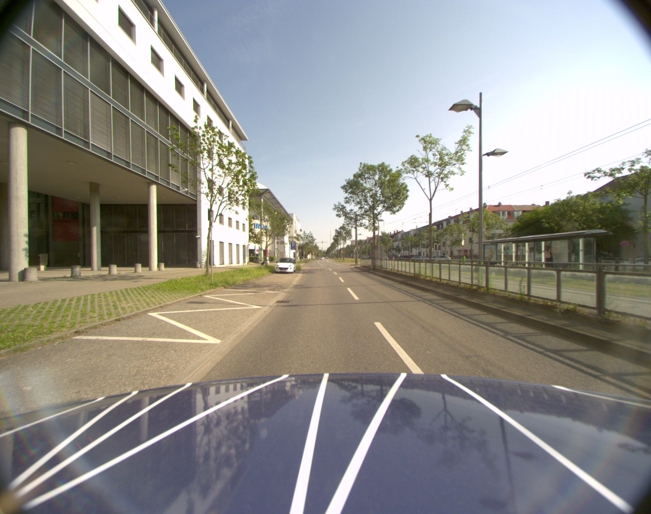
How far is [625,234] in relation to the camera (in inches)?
1264

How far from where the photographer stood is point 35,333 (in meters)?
4.44

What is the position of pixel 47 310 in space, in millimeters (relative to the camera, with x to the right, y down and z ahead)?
(-7375, 1334, 6039)

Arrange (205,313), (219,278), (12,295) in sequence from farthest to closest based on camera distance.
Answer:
(219,278), (12,295), (205,313)

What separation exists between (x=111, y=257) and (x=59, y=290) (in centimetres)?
2093

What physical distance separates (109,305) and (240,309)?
12.3 ft

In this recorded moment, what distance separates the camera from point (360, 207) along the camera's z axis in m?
22.0

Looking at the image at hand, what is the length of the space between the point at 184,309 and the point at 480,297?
9311mm

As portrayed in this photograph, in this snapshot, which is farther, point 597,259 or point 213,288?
point 597,259

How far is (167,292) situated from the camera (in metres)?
9.29

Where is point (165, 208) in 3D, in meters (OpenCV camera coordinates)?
(-17.90, -5.65, 25.35)

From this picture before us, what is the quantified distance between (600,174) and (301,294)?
1798cm

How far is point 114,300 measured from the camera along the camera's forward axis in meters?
7.43

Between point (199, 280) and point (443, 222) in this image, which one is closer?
point (199, 280)

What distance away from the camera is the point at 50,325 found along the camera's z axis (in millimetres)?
4936

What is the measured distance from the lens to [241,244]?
34960 millimetres

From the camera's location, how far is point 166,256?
2537cm

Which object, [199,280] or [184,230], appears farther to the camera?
[184,230]

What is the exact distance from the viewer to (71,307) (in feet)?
20.9

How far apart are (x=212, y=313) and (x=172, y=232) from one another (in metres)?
23.4

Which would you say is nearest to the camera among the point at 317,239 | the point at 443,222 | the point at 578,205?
the point at 578,205

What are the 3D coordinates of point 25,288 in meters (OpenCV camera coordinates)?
(-11.92, 1.17, 9.05)

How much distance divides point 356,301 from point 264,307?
3.32 meters
